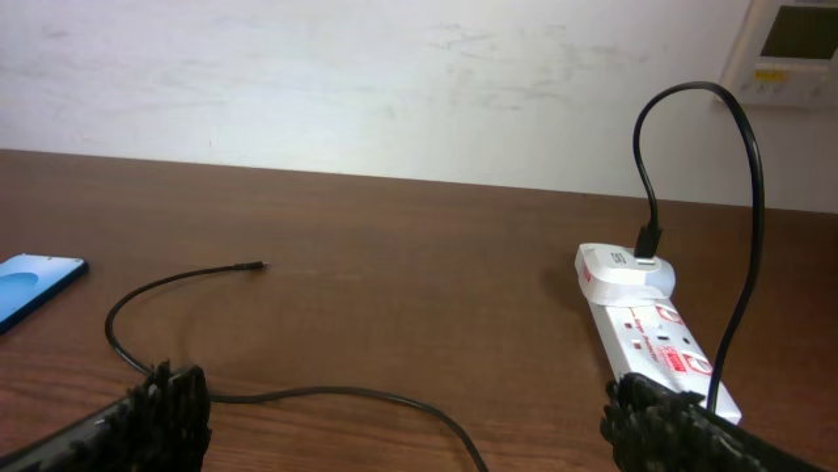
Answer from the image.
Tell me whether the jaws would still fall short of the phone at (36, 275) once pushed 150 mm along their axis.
yes
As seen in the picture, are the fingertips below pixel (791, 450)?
no
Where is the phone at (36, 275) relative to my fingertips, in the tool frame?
left: 342 mm, then down: 119 mm, then forward: 253 mm
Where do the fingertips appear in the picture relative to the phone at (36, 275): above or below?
below
